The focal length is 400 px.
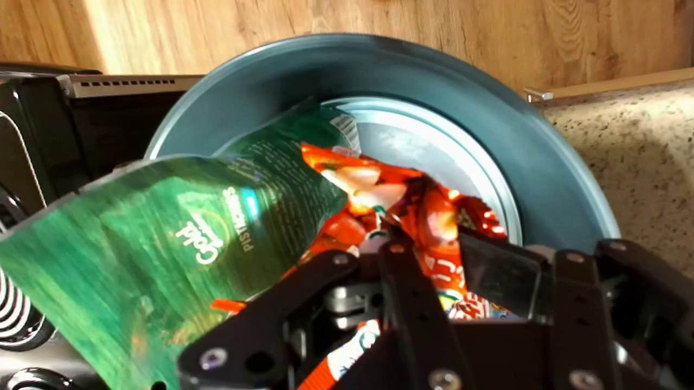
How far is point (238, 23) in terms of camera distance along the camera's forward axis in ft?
4.050

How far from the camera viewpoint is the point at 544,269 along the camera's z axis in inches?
4.42

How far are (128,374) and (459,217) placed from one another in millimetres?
130

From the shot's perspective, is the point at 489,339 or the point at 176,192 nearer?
the point at 489,339

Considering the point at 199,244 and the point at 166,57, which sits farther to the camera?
the point at 166,57

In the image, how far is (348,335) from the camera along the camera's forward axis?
123 millimetres

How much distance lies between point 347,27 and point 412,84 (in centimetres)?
100.2

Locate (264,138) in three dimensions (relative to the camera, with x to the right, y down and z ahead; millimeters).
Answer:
(-46, -31, 213)

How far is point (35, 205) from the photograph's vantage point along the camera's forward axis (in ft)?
1.277

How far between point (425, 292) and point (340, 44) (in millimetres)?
136

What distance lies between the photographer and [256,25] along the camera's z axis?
3.995ft

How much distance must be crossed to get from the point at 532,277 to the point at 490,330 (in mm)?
21

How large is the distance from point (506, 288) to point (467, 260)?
0.035 metres

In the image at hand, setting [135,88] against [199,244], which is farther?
[135,88]

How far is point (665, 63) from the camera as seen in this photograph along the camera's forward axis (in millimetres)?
963

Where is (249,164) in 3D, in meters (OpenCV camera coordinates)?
(-0.047, -0.015, 0.185)

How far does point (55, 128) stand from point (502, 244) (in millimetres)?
425

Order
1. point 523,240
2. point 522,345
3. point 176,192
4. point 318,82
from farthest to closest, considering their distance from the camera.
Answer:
1. point 523,240
2. point 318,82
3. point 176,192
4. point 522,345

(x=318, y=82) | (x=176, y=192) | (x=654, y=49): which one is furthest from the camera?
(x=654, y=49)

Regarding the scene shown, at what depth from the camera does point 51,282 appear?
5.00 inches

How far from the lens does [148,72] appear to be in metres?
1.382

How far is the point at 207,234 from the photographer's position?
15.6 centimetres

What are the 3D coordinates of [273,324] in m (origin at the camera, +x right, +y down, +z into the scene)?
(-0.018, 0.030, 0.093)
